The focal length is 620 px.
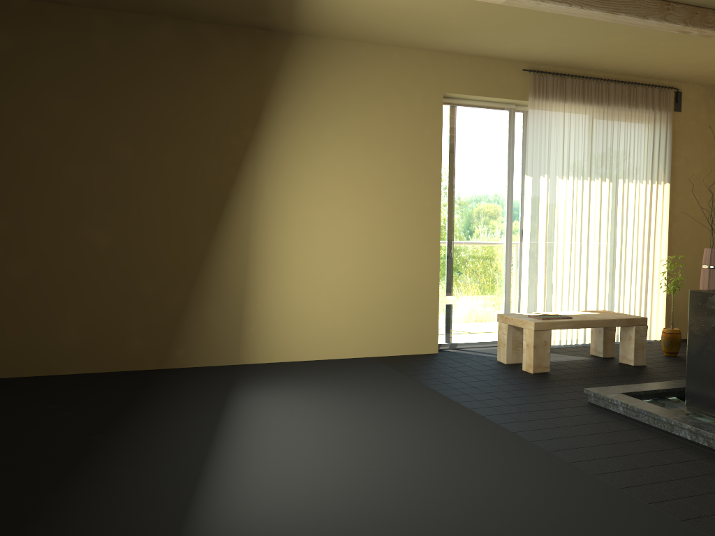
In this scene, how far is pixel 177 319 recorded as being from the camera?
4.77 m

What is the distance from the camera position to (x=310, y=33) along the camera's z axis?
496 cm

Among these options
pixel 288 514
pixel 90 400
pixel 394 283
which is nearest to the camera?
pixel 288 514

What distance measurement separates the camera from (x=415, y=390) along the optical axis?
13.8 ft

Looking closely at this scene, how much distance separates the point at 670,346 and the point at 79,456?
16.0 feet

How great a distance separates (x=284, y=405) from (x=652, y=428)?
2.12m

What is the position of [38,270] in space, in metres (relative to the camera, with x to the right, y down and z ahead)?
(-2.28, 0.08, 4.43)

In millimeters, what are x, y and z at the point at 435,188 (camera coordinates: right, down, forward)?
(687, -623, 5465)

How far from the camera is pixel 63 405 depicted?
373 centimetres

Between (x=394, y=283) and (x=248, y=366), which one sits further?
(x=394, y=283)

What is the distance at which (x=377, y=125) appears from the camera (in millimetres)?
5257

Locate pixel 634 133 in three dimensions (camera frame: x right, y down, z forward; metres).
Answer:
(2.74, -1.24, 6.13)

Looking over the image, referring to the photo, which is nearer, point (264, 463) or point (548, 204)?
point (264, 463)

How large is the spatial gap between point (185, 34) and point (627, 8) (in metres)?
3.14

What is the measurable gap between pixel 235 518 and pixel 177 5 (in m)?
3.57

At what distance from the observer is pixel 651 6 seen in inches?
162

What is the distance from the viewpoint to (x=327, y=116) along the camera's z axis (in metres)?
5.10

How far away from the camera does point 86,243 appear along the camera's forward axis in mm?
4528

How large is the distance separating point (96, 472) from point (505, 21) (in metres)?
4.01

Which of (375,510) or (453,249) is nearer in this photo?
(375,510)

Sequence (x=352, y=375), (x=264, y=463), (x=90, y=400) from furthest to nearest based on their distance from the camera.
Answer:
(x=352, y=375)
(x=90, y=400)
(x=264, y=463)

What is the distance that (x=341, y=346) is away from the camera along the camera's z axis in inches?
206

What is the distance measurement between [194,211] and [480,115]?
279 cm
